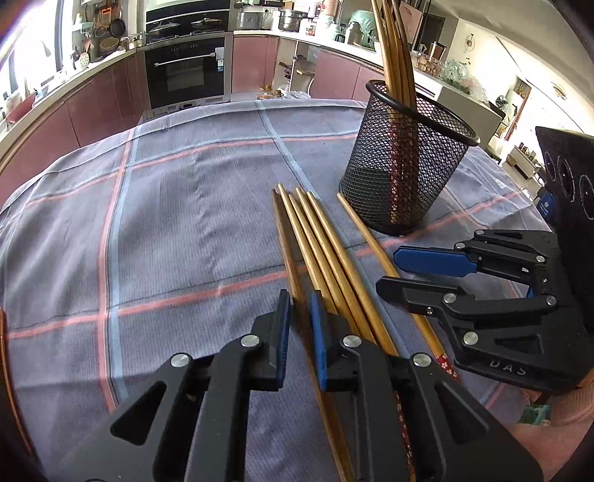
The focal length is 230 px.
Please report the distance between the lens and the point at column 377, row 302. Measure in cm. 13.6 cm
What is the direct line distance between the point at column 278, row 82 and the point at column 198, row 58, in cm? 81.2 cm
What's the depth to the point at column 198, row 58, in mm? 1434 mm
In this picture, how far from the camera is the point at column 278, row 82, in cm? 166.0 cm
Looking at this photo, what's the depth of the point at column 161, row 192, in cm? 16.2 cm
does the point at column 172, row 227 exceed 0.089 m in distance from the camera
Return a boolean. True
